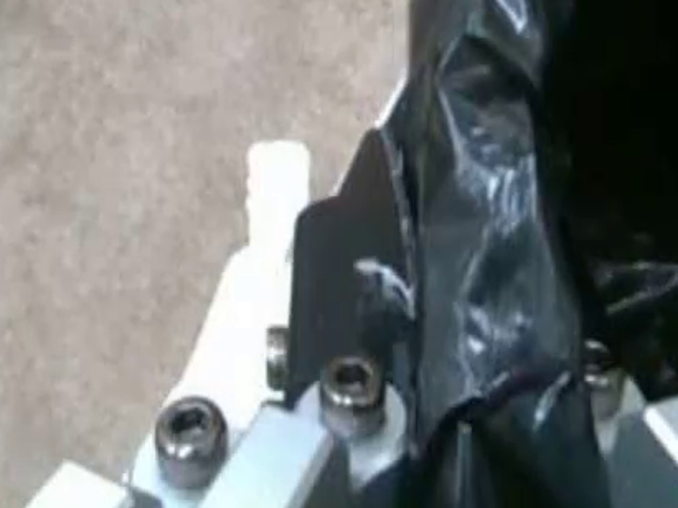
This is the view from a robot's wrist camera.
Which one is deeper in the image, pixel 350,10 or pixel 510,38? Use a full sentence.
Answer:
Of pixel 510,38 and pixel 350,10, the one sitting further away is pixel 350,10.
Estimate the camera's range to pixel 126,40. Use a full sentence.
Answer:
Along the camera's viewing axis, pixel 126,40 is 615 millimetres out.
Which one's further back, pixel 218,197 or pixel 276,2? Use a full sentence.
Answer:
In terms of distance to the camera, between pixel 218,197 and pixel 276,2 the larger belongs to pixel 276,2.
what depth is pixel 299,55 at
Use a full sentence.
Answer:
In camera coordinates, pixel 299,55 has a depth of 608 millimetres.
